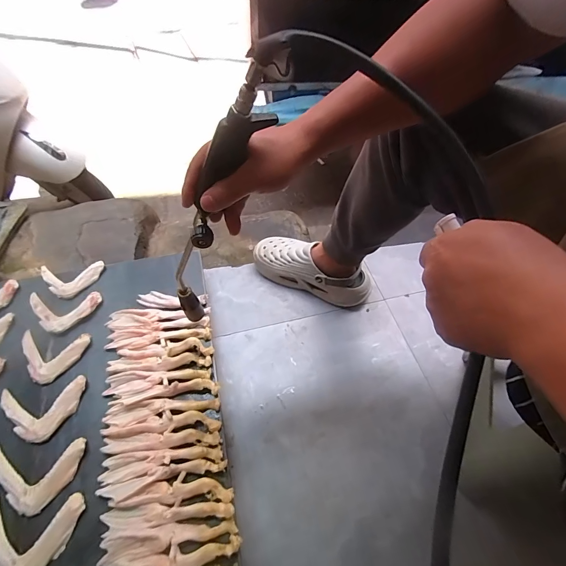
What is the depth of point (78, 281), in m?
0.687
